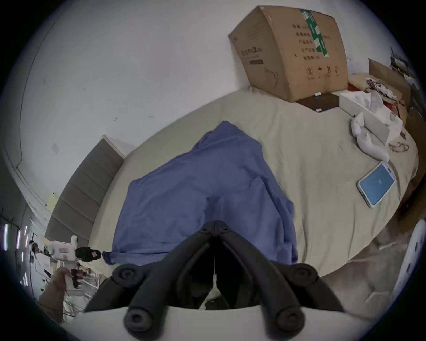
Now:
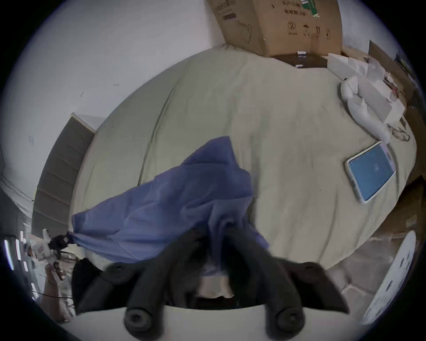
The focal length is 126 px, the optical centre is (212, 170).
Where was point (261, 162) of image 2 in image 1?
[305, 191]
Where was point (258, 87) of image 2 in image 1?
[292, 133]
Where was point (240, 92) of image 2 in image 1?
[280, 139]
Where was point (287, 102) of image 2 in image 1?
[315, 146]
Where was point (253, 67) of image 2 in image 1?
[284, 114]
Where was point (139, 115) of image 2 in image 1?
[185, 151]
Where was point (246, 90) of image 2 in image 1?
[284, 136]
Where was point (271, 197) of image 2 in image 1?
[314, 213]
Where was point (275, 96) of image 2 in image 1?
[306, 141]
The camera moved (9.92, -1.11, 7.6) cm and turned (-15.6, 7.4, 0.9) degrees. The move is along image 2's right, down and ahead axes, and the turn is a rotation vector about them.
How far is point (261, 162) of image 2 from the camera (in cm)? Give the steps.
Same point in image 1: (305, 191)
Lens distortion: too large to triangulate
Depth by eye: about 17.5 cm
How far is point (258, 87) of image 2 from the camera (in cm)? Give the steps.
Same point in image 1: (292, 133)
Lens distortion: too large to triangulate
Depth by eye: about 25.2 cm
